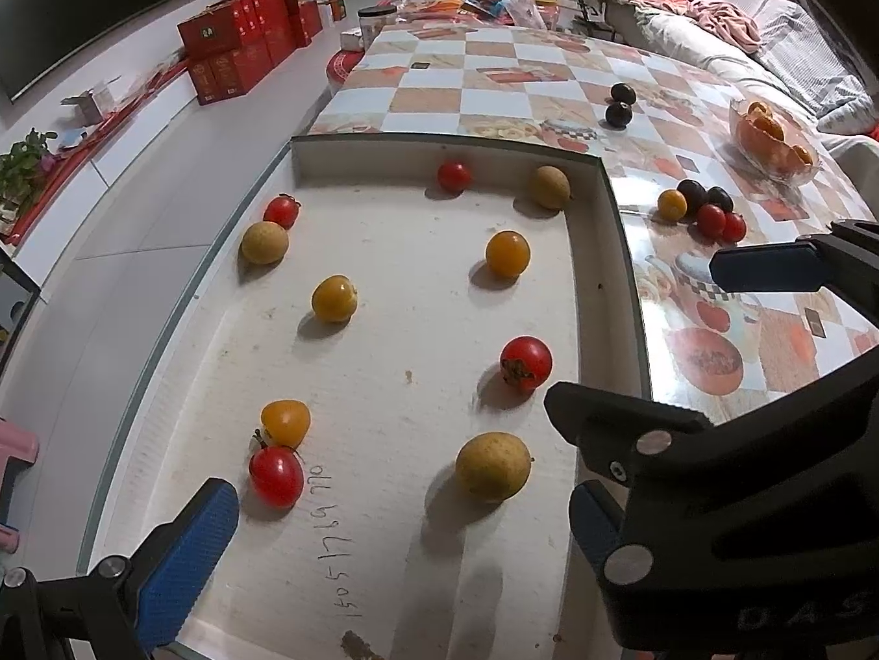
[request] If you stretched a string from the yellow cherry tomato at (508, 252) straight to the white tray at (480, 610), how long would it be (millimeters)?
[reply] 159
